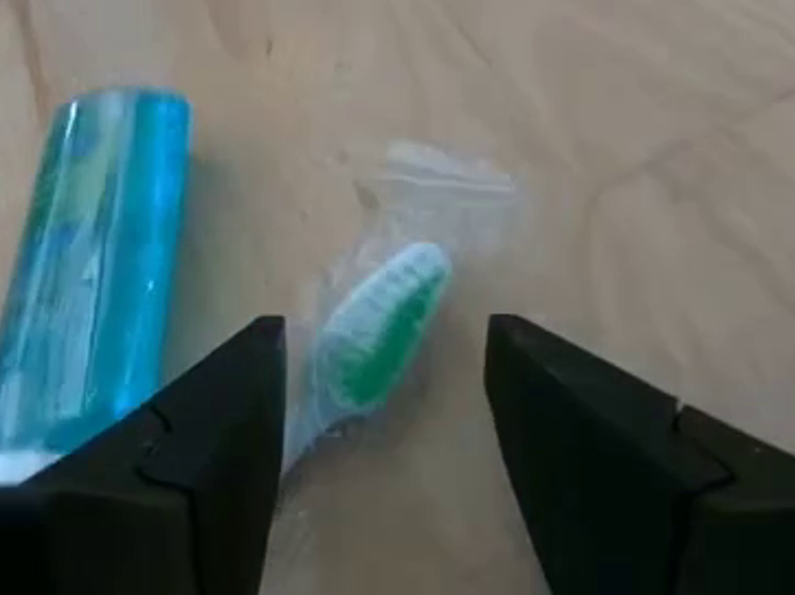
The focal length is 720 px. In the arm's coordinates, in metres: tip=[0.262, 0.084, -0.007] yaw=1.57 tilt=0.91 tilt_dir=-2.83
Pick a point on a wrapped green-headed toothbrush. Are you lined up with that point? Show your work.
Wrapped green-headed toothbrush: pixel (378, 328)
Spot straight below the gripper: (388, 343)
Offset right in the picture: about -0.001 m
Offset up in the picture: about 0.002 m
Picture right, in the arm's axes = (cos(yaw), sin(yaw)) = (cos(1.57), sin(1.57)) = (0.001, 1.000)
Picture up, in the arm's axes = (-sin(yaw), cos(yaw)) = (-1.000, 0.001)
Move = offset right * picture right + offset up * picture up = -0.001 * (0.001, 1.000) + 0.002 * (-1.000, 0.001) = (-0.002, -0.001) m
Goal = tip + move = (0.262, 0.084) + (-0.002, -0.001) = (0.260, 0.083) m
Length of the move = sqrt((-0.002)^2 + (-0.001)^2) = 0.002 m
Lined up (within 0.02 m)? 0.002 < 0.02, so yes
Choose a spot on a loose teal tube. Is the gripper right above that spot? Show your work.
Loose teal tube: pixel (88, 271)
Spot straight below the gripper: (388, 343)
Offset right in the picture: about -0.047 m
Offset up in the picture: about 0.014 m
Picture right, in the arm's axes = (cos(yaw), sin(yaw)) = (cos(1.57), sin(1.57)) = (0.001, 1.000)
Picture up, in the arm's axes = (-sin(yaw), cos(yaw)) = (-1.000, 0.001)
Move = offset right * picture right + offset up * picture up = -0.047 * (0.001, 1.000) + 0.014 * (-1.000, 0.001) = (-0.014, -0.047) m
Goal = tip + move = (0.262, 0.084) + (-0.014, -0.047) = (0.248, 0.037) m
Length of the move = sqrt((-0.014)^2 + (-0.047)^2) = 0.049 m
Lined up (within 0.02 m)? 0.049 >= 0.02, so no
